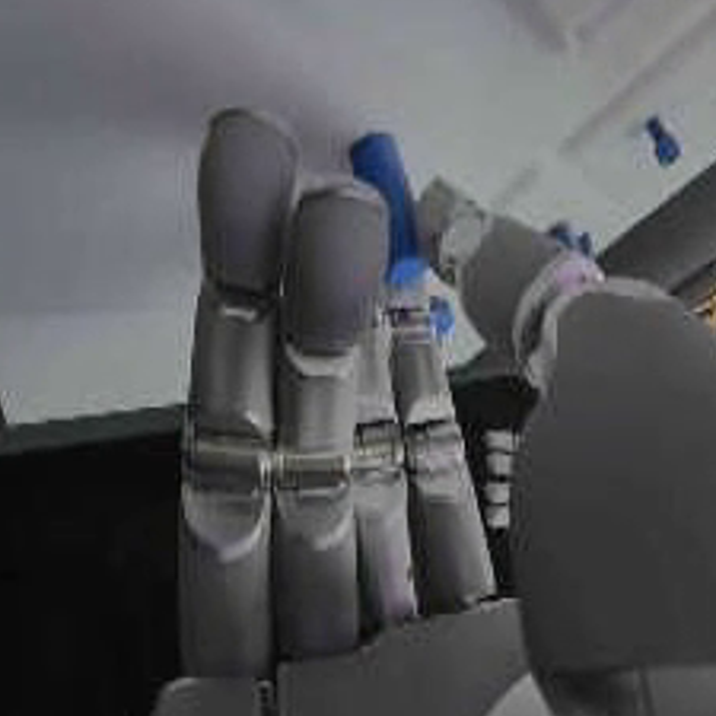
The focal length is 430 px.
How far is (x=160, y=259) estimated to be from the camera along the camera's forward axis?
0.159m

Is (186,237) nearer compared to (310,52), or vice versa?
(310,52)

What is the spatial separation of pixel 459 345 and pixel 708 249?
0.398 metres

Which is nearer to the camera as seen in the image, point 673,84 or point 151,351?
point 673,84

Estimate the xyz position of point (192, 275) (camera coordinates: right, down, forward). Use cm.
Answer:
(-7.0, -2.7, 17.6)

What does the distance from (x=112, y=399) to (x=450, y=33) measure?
21.9cm

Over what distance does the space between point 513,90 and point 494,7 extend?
37 millimetres

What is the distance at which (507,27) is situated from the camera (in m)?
0.117

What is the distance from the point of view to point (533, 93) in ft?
0.479

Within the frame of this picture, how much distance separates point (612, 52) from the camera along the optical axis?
0.131 meters

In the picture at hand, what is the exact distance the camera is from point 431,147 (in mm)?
160

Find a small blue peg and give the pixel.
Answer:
(389, 198)

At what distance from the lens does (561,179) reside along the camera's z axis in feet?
0.669

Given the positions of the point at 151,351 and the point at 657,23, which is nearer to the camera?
the point at 657,23

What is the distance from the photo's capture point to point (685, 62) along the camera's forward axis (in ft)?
0.440

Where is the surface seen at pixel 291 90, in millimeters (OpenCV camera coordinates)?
(-23, -62, 120)

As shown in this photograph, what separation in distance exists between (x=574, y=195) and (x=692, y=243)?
12.71 inches

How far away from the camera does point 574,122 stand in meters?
0.165
